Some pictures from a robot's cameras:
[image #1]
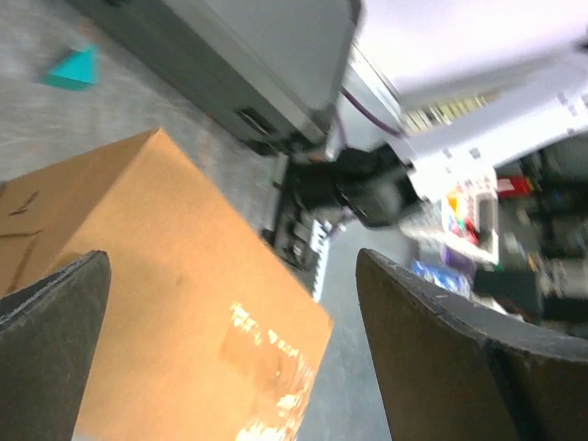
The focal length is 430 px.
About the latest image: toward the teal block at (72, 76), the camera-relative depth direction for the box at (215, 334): farther
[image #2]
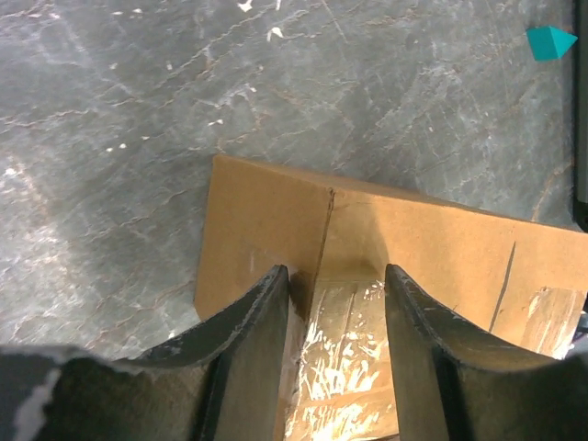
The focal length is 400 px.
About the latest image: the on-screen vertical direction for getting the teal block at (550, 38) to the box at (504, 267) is down
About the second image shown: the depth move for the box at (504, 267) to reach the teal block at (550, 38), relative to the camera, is farther
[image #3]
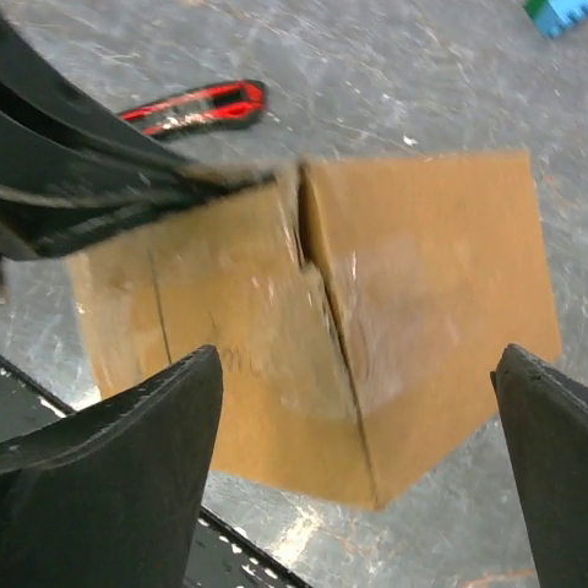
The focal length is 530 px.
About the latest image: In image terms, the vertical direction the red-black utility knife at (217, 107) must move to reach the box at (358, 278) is down.
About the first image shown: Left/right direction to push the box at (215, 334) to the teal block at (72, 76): left.
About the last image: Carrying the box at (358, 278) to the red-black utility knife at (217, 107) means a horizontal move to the left in the frame.
